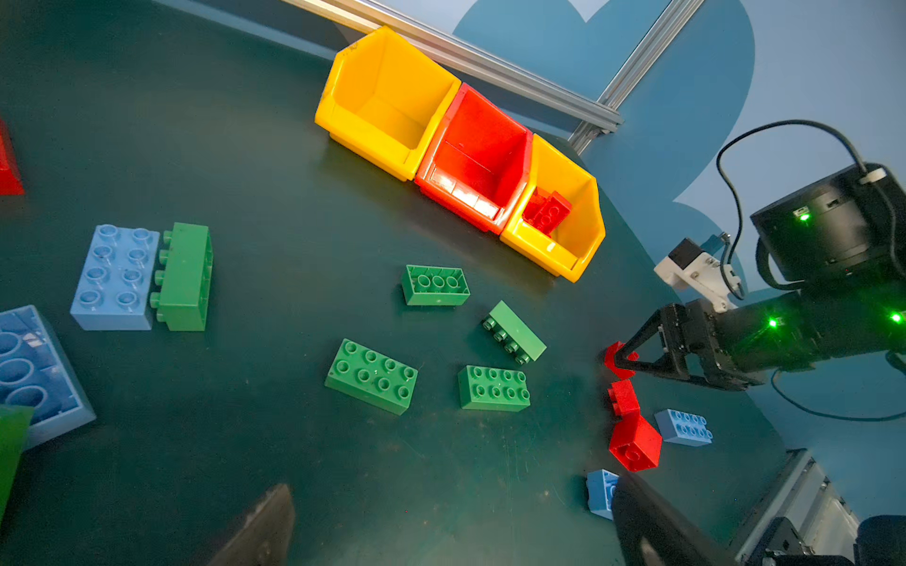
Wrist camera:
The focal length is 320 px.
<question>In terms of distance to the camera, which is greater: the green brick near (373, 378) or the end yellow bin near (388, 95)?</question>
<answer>end yellow bin</answer>
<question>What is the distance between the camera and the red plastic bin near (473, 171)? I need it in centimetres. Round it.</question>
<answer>48</answer>
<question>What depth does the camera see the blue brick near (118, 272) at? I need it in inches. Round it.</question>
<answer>8</answer>
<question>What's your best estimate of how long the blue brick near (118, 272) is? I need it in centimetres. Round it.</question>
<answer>6</answer>
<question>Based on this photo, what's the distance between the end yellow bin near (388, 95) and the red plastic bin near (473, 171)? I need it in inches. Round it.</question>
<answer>6</answer>
